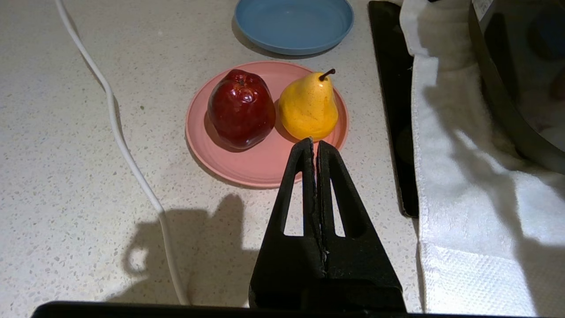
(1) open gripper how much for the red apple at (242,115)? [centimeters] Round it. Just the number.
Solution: 7
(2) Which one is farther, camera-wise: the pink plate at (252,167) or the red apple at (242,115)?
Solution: pink plate
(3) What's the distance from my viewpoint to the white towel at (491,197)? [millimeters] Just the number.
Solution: 321
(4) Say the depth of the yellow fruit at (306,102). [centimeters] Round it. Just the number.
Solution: 31
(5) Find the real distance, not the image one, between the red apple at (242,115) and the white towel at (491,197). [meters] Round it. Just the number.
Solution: 0.29
